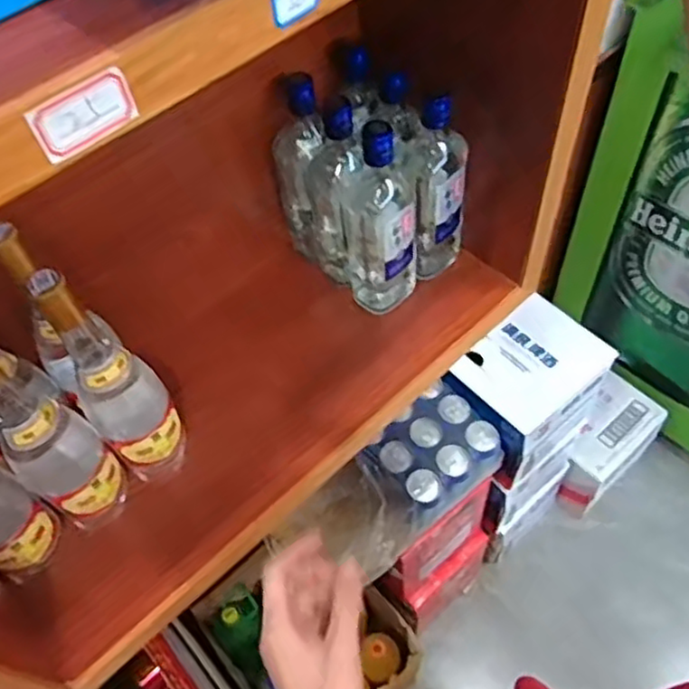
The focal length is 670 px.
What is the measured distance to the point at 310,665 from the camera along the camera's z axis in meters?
0.441

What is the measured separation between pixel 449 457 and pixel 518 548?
650mm

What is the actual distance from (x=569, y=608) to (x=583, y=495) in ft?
0.891

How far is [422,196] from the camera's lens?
705mm

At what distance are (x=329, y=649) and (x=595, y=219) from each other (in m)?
1.191

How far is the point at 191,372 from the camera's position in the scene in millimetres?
761

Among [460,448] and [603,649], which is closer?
[460,448]

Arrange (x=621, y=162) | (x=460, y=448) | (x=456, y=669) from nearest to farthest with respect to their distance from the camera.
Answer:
1. (x=460, y=448)
2. (x=621, y=162)
3. (x=456, y=669)

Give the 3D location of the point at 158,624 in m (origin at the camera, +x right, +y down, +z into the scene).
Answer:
(-0.183, 0.276, 0.660)

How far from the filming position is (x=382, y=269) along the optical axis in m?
0.715

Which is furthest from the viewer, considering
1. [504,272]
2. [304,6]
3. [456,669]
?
[456,669]

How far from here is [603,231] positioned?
1412mm

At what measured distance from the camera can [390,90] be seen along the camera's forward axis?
2.268 feet

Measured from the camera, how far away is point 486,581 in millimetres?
1590

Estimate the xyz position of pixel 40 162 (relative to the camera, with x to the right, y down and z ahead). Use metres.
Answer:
(-0.125, -0.075, 0.276)

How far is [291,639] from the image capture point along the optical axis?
0.449m

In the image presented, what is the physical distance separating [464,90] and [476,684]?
131.0cm

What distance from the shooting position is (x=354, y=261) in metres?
0.745

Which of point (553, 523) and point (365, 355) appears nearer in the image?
point (365, 355)

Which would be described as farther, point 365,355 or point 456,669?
point 456,669

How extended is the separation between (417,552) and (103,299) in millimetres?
714

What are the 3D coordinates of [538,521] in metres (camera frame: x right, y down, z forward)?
(0.468, 0.426, 1.614)

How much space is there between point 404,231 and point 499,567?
1.153 metres
